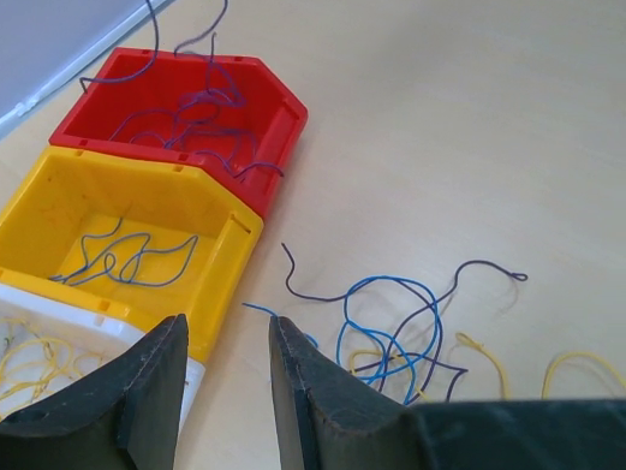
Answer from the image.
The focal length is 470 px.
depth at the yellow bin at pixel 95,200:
41 cm
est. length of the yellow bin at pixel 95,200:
18 cm
